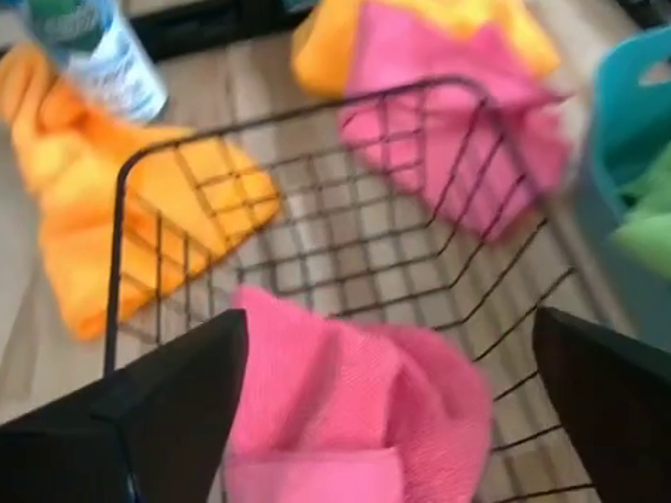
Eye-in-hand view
Hey, if I nudge the gripper 150 mm forward, are the fingertips going to end up past the orange towel seen at (x=76, y=144)? True or false? false
Determine whether the gripper lies to the right or left of the orange towel seen at (x=76, y=144) in image coordinates. right
